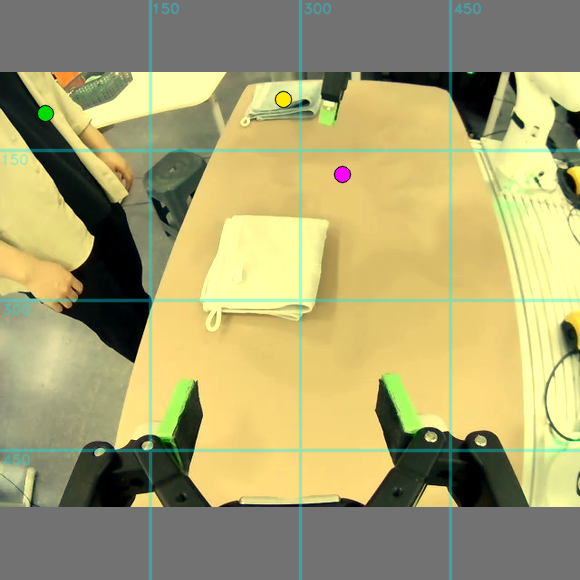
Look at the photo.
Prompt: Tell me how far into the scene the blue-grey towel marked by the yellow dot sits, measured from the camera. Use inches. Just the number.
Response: 29.0

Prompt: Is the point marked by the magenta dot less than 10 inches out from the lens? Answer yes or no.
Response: No

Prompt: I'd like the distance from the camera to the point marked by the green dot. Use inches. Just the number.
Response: 19.7

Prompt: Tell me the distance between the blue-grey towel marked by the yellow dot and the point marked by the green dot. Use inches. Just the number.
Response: 23.0

